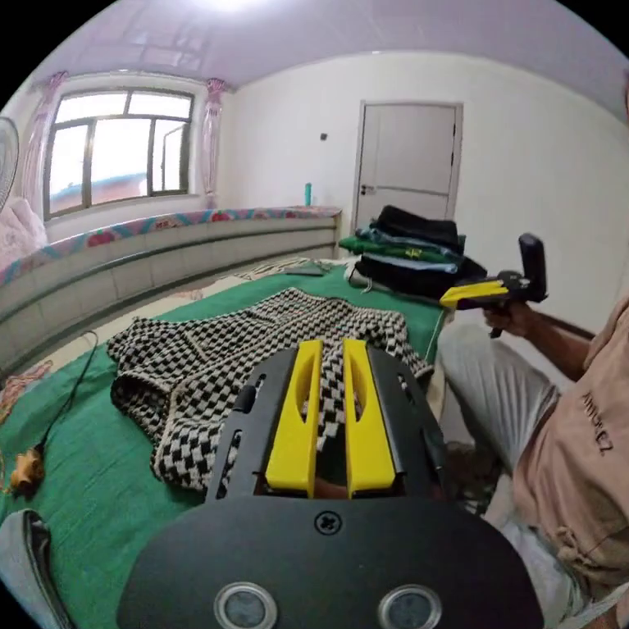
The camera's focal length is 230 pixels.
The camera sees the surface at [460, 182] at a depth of 1.89 metres.
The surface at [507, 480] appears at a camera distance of 0.32 metres.
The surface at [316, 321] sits 0.63 metres from the camera.
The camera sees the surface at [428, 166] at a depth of 2.05 metres.
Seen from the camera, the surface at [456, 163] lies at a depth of 1.88 metres.
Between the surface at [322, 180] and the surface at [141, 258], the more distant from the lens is the surface at [322, 180].
